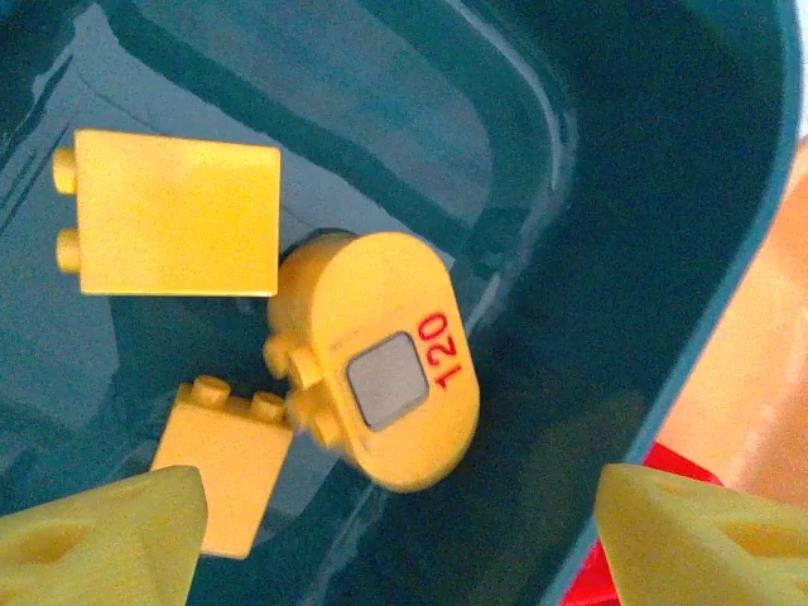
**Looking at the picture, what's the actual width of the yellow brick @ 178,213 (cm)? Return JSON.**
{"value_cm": 3.7}

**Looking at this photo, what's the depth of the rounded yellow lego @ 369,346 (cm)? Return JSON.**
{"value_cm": 11.4}

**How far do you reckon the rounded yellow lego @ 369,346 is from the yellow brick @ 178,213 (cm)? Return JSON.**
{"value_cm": 4.9}

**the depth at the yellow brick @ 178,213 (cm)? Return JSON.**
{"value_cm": 9.7}

